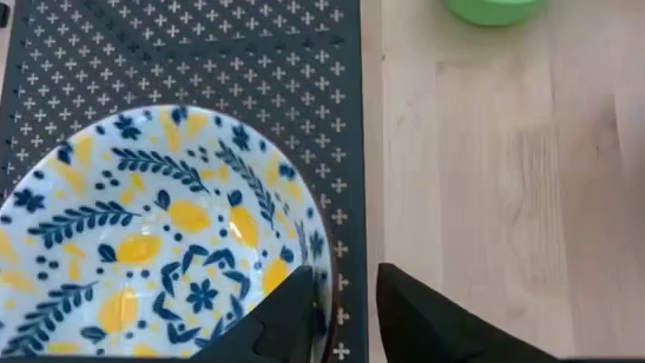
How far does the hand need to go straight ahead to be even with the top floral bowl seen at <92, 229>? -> 4.8 centimetres
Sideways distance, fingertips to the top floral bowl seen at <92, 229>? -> left by 9.7 centimetres
